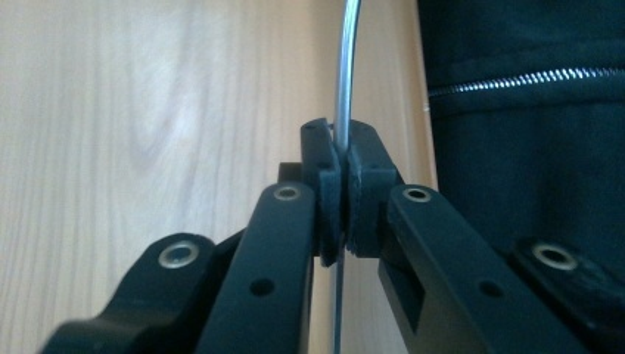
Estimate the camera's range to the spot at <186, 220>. 154 mm
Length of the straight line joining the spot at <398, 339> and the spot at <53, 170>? 185 mm
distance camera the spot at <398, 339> 151 mm
